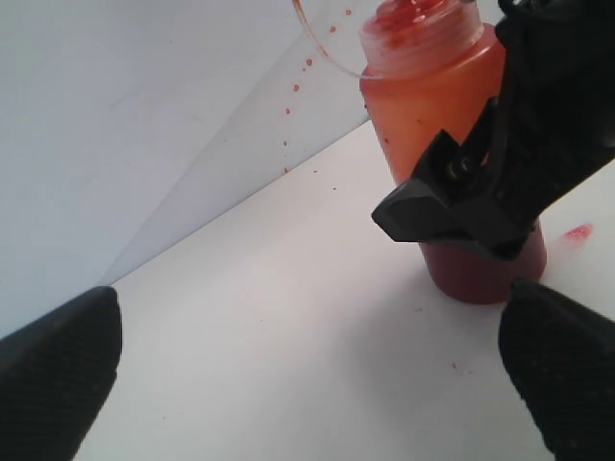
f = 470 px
[INFO] greater camera distance (the spot at pixel (311,266), the spot at pixel (65,318)): The spot at pixel (311,266).
[INFO] farther of the spot at pixel (240,388) and the spot at pixel (307,170): The spot at pixel (307,170).
[INFO] Euclidean distance the spot at pixel (240,388) to the spot at pixel (307,170): 0.253 metres.
